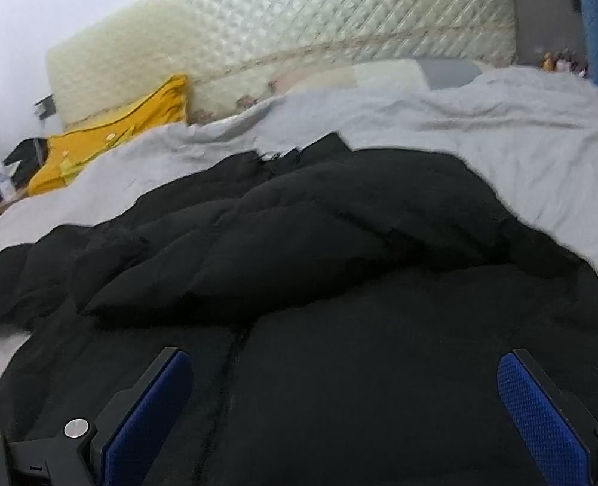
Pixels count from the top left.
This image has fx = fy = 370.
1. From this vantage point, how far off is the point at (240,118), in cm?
72.2 cm
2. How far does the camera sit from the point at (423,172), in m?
0.294 m
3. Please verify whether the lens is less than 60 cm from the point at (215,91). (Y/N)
N
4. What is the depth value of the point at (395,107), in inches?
25.7 in
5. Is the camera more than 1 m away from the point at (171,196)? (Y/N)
N
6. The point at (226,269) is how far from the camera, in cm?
26.1 cm
